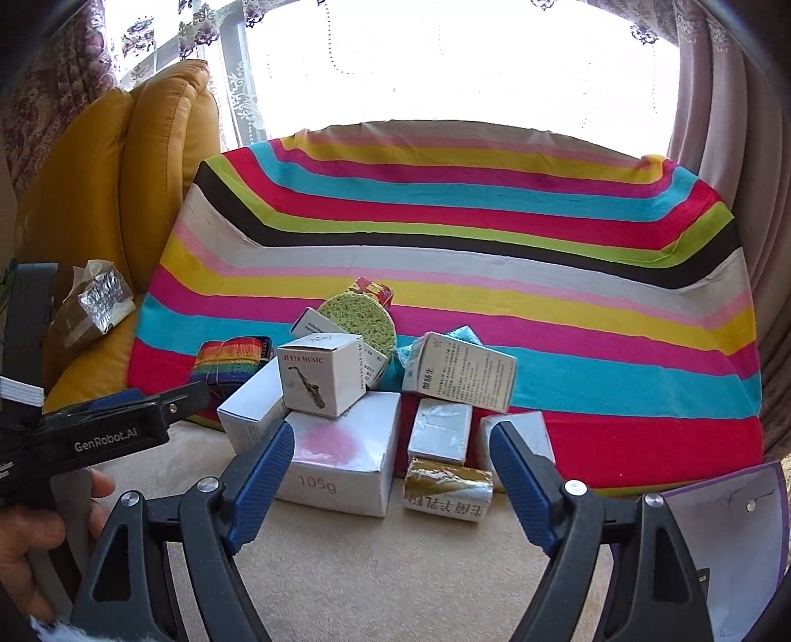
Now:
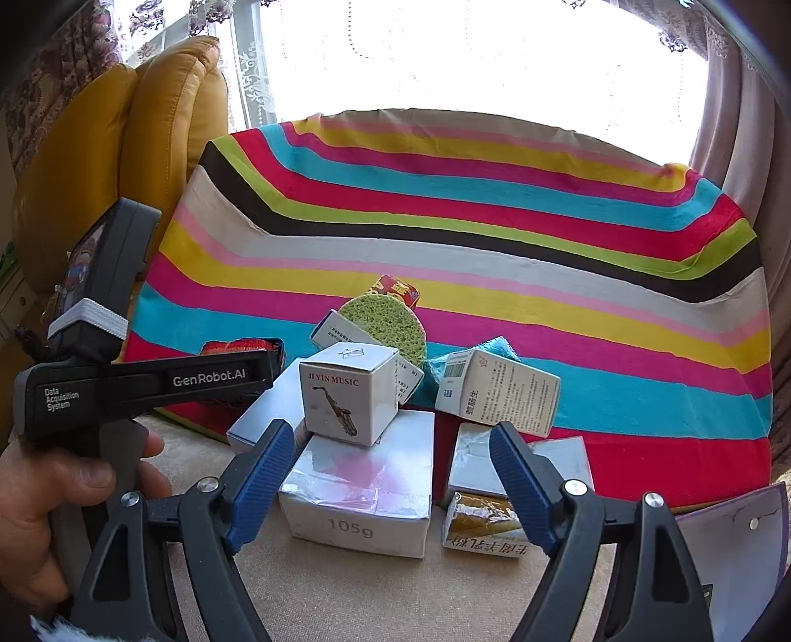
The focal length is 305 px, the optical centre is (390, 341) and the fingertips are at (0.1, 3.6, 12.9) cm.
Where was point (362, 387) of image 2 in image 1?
[326, 363]
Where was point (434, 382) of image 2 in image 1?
[401, 367]
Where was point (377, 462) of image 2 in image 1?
[343, 430]
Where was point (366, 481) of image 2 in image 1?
[332, 445]
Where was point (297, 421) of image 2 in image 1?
[277, 399]
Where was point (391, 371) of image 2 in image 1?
[355, 354]
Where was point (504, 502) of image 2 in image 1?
[460, 469]
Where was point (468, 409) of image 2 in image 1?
[425, 385]
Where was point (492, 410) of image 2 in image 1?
[448, 385]
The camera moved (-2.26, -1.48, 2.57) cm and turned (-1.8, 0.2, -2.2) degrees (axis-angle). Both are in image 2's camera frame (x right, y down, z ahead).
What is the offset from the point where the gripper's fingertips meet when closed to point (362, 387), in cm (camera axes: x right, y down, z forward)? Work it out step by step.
Same point in image 1: (326, 363)
Lens distortion: small
Corrected for the turn = (326, 363) rotated by (1.8, -0.2, 2.2) degrees = (324, 351)
Parallax in x = 324 − 362 = -38 px
Pixels from centre = 324 − 390 = -66 px
Depth = (focal length × move right − pixels from centre × move ahead) ÷ parallax = (305 × (-2.26) − (-66) × 2.57) ÷ (-38) = (-689.3 − (-169.62)) ÷ (-38) = -519.68 ÷ (-38) = 13.7 cm
Right of the camera = (x − centre x) × depth ÷ focal length = (362 − 390) × 13.7 ÷ 305 = -1.3 cm
Down from the camera = (y − centre y) × depth ÷ focal length = (387 − 341) × 13.7 ÷ 305 = 2.1 cm
Offset = (right, down, depth) − fingertips = (-1.3, 2.1, 13.7) − (0.1, 3.6, 12.9) = (-1.4, -1.5, 0.8) cm
Between the fingers? maybe
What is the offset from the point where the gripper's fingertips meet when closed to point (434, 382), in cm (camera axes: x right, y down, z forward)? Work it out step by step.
Same point in image 1: (401, 367)
Lens distortion: small
Corrected for the turn = (401, 367) rotated by (1.8, -0.2, 2.2) degrees = (399, 358)
Parallax in x = 399 − 434 = -35 px
Pixels from centre = 399 − 390 = 9 px
Depth = (focal length × move right − pixels from centre × move ahead) ÷ parallax = (305 × (-2.26) − 9 × 2.57) ÷ (-35) = (-689.3 − 23.13) ÷ (-35) = -712.43 ÷ (-35) = 20.4 cm
Right of the camera = (x − centre x) × depth ÷ focal length = (434 − 390) × 20.4 ÷ 305 = 2.9 cm
Down from the camera = (y − centre y) × depth ÷ focal length = (382 − 341) × 20.4 ÷ 305 = 2.7 cm
Offset = (right, down, depth) − fingertips = (2.9, 2.7, 20.4) − (0.1, 3.6, 12.9) = (2.8, -0.9, 7.5) cm
Between the fingers? no
